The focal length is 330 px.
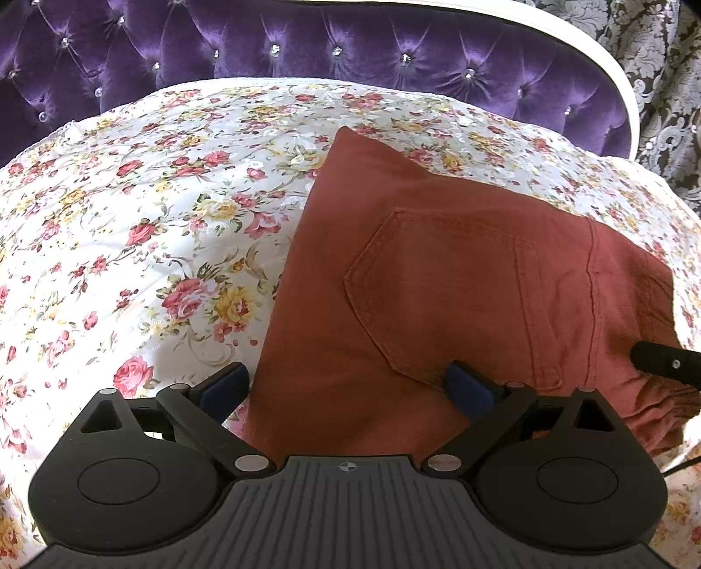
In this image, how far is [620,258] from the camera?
0.619 ft

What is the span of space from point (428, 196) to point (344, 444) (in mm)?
157

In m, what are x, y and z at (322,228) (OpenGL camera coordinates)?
(-0.015, 0.037, -0.188)

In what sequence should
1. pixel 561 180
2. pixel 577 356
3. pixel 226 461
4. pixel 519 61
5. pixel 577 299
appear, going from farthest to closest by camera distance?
pixel 519 61
pixel 561 180
pixel 577 299
pixel 577 356
pixel 226 461

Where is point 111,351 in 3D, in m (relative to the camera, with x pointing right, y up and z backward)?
(-0.130, -0.033, -0.143)

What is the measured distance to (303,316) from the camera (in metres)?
0.160

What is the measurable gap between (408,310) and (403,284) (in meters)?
0.015

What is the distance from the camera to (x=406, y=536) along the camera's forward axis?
4.2 cm

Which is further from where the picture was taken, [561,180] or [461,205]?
[561,180]

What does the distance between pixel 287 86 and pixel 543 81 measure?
15.60 inches

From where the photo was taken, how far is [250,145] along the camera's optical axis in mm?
268

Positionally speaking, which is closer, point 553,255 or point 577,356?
point 577,356

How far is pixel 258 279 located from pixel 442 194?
0.130m

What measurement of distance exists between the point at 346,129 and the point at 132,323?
219mm

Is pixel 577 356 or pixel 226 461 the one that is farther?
pixel 577 356

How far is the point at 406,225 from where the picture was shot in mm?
187

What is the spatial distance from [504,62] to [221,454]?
0.552m

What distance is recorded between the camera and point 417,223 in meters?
0.189

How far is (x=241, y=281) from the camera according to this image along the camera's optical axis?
177mm

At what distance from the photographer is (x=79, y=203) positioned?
8.12 inches

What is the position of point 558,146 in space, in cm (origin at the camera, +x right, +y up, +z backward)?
(32.2, 22.3, -38.6)

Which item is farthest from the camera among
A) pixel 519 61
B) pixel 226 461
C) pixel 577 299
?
pixel 519 61

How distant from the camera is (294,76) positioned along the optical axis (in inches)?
16.32
